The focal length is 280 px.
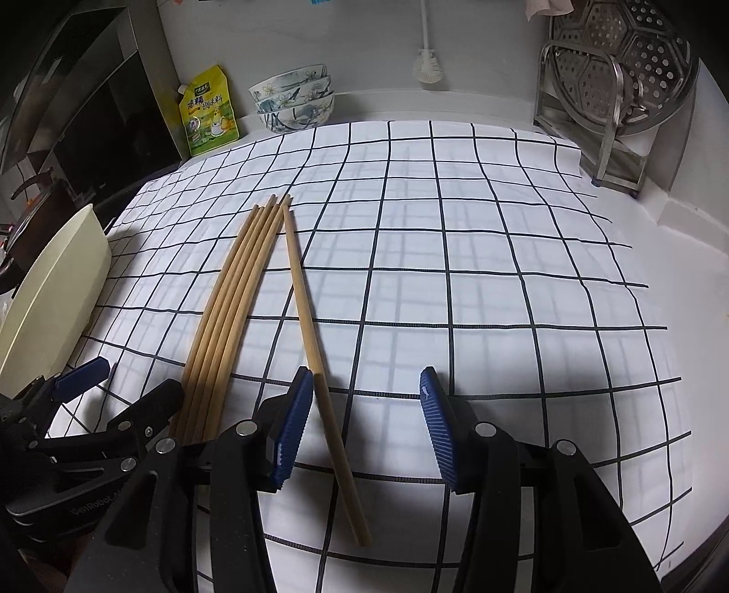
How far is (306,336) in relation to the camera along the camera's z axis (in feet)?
0.47

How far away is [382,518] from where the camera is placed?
91 mm

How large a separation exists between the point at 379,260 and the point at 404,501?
0.444ft

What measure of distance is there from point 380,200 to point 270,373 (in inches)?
6.17

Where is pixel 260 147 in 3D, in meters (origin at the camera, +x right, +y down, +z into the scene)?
(-0.140, -0.217, 0.307)

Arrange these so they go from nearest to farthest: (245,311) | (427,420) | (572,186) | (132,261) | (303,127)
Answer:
(427,420) → (245,311) → (572,186) → (132,261) → (303,127)

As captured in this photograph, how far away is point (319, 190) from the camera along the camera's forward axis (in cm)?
23.6

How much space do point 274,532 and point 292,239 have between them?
0.599 ft

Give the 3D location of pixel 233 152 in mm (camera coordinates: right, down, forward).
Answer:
(-189, -227, 321)

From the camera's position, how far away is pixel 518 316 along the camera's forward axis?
137 millimetres

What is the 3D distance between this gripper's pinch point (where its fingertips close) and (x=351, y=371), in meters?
0.01

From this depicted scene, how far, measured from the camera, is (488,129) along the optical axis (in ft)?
0.77

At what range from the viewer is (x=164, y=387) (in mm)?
114

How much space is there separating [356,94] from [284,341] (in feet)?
1.41

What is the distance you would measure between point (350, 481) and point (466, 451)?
0.06m

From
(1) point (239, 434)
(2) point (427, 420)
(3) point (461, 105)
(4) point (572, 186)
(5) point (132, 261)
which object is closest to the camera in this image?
(1) point (239, 434)

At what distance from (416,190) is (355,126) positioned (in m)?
0.14

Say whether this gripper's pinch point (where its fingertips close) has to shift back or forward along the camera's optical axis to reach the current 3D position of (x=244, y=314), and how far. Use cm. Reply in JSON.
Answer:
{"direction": "forward", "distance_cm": 3.1}

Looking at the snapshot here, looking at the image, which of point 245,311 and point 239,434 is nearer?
point 239,434

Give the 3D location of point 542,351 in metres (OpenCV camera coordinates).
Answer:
(0.091, 0.020, 0.123)

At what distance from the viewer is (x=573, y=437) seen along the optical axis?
0.10m

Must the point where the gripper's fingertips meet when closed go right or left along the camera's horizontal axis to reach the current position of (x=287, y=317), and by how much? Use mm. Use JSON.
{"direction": "left", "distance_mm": 46}

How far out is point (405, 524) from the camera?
0.09 metres

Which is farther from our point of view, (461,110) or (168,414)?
(461,110)

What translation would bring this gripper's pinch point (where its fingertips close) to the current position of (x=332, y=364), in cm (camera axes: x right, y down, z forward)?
(-1.8, -1.0, 0.8)

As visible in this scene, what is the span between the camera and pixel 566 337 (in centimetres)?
12.4

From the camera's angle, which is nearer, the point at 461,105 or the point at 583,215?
the point at 583,215
